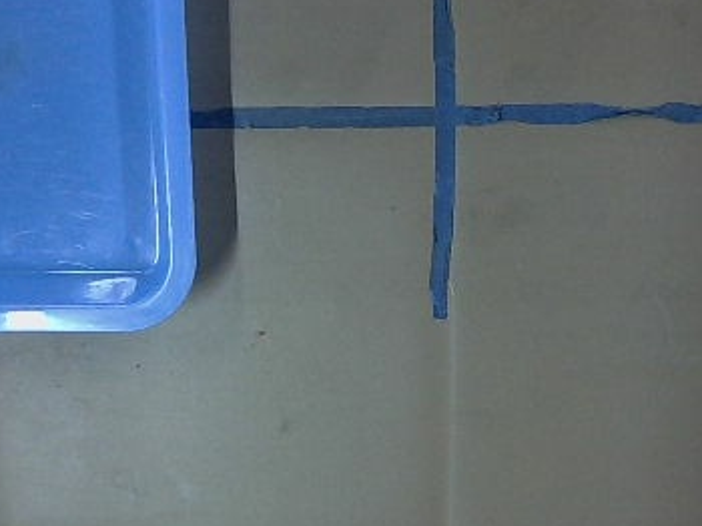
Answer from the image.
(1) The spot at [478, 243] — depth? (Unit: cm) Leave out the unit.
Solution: 46.7
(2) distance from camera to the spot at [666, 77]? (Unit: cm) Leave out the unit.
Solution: 44.4
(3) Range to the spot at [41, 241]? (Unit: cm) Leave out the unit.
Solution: 48.2
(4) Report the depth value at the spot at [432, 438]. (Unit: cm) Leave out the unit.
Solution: 49.0
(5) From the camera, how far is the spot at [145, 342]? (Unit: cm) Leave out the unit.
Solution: 49.0
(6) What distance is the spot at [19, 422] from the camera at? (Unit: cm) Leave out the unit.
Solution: 50.5
